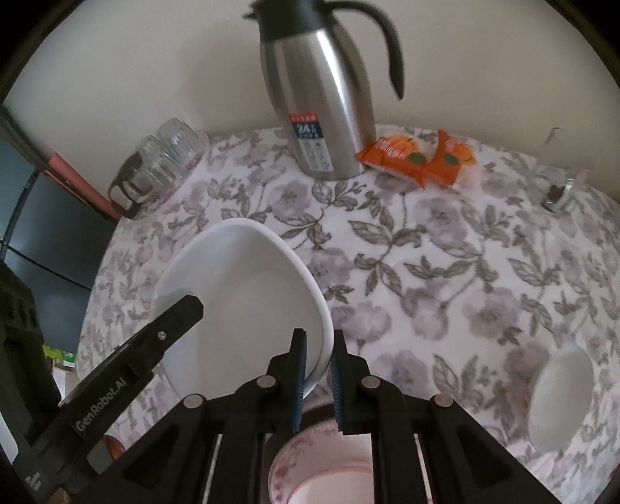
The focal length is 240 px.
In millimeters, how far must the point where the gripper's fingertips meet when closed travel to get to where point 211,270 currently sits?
81

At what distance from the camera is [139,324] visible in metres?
0.329

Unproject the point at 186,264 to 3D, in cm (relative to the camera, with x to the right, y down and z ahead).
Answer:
(-8.1, -0.5, 13.5)

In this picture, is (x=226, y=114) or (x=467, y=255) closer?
(x=467, y=255)

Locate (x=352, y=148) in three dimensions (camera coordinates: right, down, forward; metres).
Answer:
(0.048, -0.160, 0.275)

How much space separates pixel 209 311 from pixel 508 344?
11.61 inches

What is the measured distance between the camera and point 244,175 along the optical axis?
0.382 metres

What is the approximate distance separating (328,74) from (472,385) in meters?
0.361

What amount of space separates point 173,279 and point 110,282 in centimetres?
46.7

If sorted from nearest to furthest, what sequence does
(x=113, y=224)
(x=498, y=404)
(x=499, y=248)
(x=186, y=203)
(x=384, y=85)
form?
(x=498, y=404) → (x=499, y=248) → (x=384, y=85) → (x=186, y=203) → (x=113, y=224)

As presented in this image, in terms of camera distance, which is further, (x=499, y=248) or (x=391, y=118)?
(x=391, y=118)

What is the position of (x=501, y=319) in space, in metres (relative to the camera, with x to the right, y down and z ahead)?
(0.209, 0.051, 0.202)

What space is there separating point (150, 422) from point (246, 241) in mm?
365

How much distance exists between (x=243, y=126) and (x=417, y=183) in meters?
0.406

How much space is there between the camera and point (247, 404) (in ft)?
0.210

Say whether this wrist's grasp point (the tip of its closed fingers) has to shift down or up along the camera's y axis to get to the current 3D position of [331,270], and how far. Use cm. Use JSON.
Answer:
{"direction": "up", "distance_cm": 4.0}

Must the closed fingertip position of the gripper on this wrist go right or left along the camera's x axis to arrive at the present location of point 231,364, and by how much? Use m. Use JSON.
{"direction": "left", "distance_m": 0.058}

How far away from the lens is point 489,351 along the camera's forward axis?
0.195 metres

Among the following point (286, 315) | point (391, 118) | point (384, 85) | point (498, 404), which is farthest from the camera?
point (391, 118)

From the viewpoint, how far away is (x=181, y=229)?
378mm

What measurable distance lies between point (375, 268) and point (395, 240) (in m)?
0.043

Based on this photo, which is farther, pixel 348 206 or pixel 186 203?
pixel 186 203

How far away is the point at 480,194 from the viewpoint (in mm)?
253

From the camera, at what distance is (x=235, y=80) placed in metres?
0.334

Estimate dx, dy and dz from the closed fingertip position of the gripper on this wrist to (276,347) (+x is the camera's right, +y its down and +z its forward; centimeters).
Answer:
(-2.5, 1.0, 1.4)

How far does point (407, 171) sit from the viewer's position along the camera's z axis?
0.270 metres

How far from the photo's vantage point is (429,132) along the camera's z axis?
1.042 feet
